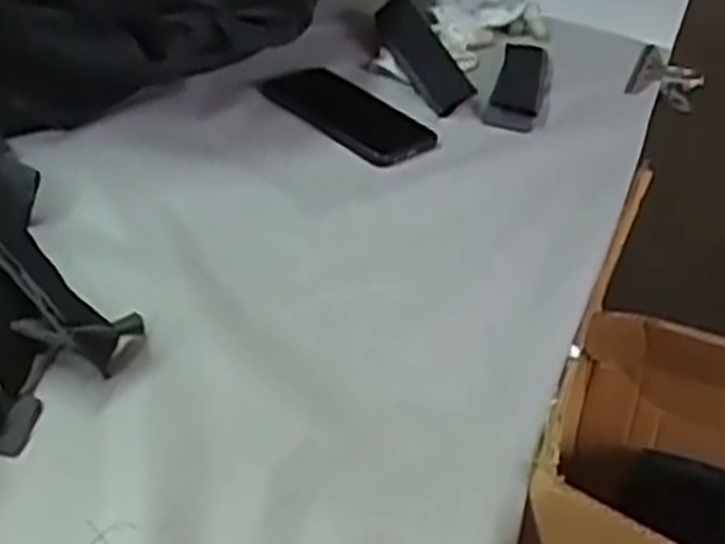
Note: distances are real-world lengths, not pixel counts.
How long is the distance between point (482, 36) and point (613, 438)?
49.1 centimetres

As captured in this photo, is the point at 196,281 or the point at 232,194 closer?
the point at 196,281

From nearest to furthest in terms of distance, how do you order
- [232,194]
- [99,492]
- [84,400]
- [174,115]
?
1. [99,492]
2. [84,400]
3. [232,194]
4. [174,115]

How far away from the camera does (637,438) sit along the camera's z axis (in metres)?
1.086

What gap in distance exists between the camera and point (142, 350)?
1.879 feet

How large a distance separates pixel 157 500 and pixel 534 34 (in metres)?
0.640

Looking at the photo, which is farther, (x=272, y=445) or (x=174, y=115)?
(x=174, y=115)

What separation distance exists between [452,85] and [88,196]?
334 millimetres

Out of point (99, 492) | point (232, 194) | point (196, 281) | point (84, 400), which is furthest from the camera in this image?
point (232, 194)

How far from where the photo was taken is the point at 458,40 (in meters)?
0.881

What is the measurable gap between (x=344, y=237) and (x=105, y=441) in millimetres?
279

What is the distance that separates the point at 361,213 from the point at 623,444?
1.726ft

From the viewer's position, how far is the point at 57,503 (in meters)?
0.492

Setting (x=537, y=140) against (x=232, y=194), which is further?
(x=537, y=140)

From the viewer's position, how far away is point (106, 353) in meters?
0.543

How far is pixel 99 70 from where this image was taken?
734mm

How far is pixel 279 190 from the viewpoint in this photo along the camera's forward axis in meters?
0.713

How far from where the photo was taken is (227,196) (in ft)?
2.298

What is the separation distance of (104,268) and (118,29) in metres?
0.190

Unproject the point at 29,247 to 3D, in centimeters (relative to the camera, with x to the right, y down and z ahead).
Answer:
(-22.0, -1.6, 61.9)

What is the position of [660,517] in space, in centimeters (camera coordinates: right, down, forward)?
(33.1, 27.3, 105.0)

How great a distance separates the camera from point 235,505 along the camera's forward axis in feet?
1.637

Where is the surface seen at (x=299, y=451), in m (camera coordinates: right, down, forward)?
(-0.036, 0.102, 0.535)
